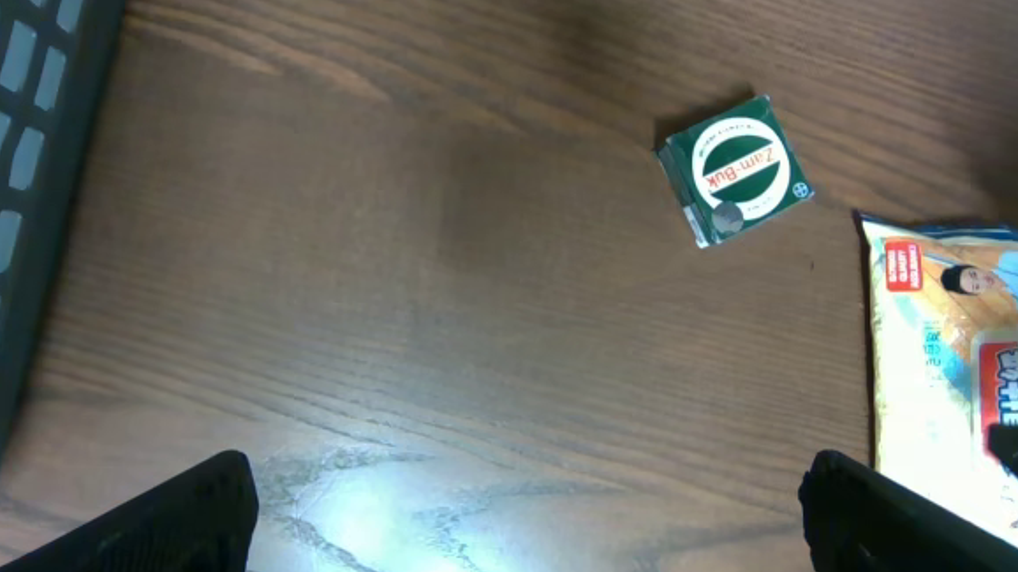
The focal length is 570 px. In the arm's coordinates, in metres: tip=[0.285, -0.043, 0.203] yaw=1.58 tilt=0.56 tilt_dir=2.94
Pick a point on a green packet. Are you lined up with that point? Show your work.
Green packet: at (728, 161)
Going straight down, the gripper lands at: (469, 381)
Offset right in the image ≈ 0.134 m
Offset up in the image ≈ 0.120 m
Image right, in the arm's axes = (cos(yaw), sin(yaw)) = (cos(1.58), sin(1.58)) = (-0.009, 1.000)
Image up, in the arm's axes = (-sin(yaw), cos(yaw)) = (-1.000, -0.009)
Move = offset right × image right + offset up × image up = 0.134 × (-0.009, 1.000) + 0.120 × (-1.000, -0.009) = (-0.121, 0.133) m
Target = tip + move = (0.285, -0.043) + (-0.121, 0.133) = (0.164, 0.090) m
Distance to move = √((-0.121)² + 0.133²) = 0.180 m
Lined up (within 0.02 m)? 0.180 ≥ 0.02, so no
